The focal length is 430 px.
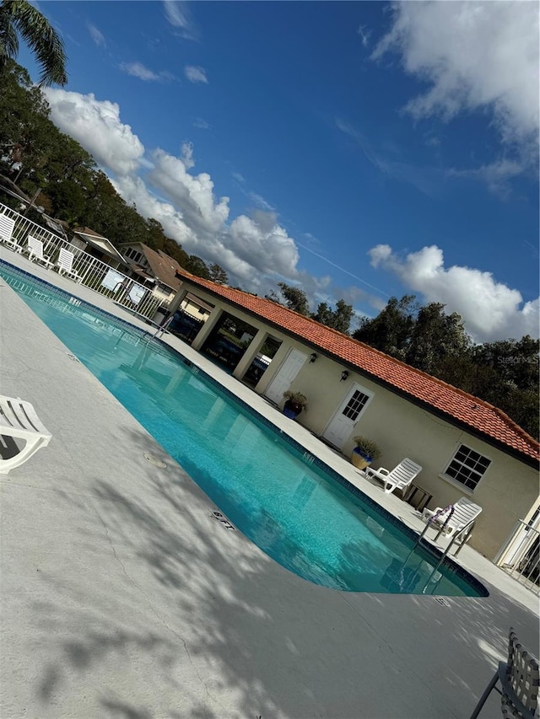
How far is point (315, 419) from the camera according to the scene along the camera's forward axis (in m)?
16.9

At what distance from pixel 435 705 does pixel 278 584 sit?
1.71m

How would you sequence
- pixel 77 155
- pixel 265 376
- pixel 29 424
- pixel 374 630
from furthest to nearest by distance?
1. pixel 77 155
2. pixel 265 376
3. pixel 374 630
4. pixel 29 424

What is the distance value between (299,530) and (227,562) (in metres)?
3.55

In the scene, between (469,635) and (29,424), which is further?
(469,635)

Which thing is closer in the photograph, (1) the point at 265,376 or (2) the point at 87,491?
(2) the point at 87,491

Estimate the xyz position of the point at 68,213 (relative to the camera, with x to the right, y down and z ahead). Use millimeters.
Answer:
(-27901, -20239, 59094)

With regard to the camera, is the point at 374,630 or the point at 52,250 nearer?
the point at 374,630

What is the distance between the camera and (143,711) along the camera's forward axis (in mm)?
2303

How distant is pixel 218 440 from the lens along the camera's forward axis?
1034cm

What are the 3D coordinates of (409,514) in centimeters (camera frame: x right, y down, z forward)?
(378, 421, 1155)

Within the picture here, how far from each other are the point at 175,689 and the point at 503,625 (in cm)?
666

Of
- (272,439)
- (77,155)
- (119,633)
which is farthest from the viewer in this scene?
(77,155)

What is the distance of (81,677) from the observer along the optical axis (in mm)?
2312

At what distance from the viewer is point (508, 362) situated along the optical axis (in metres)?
40.3

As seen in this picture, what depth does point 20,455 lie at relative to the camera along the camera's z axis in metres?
3.70

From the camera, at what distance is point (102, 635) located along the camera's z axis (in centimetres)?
264

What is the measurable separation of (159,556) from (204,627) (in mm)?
817

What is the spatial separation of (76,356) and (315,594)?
25.6 ft

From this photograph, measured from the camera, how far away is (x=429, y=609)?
6023mm

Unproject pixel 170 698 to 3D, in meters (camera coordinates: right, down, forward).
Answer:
(-0.58, 1.96, 2.46)

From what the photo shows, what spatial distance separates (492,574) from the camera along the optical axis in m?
10.1

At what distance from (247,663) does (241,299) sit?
20494mm
